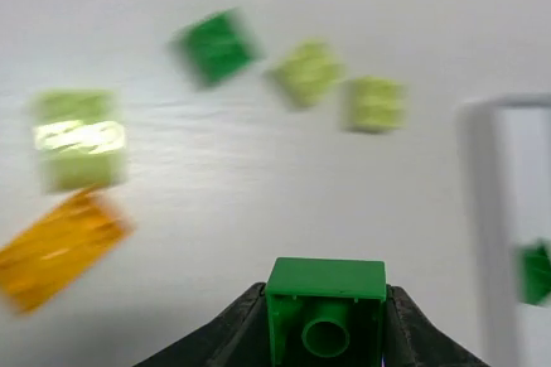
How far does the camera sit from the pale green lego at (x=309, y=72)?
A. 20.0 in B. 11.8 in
B
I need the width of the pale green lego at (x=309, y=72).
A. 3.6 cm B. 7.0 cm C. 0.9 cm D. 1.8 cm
A
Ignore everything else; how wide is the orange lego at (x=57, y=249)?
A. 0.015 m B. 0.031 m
B
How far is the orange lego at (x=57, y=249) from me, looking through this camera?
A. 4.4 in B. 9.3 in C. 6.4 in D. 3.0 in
B
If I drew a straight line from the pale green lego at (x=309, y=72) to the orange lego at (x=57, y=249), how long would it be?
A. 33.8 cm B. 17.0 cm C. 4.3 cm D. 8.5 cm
B
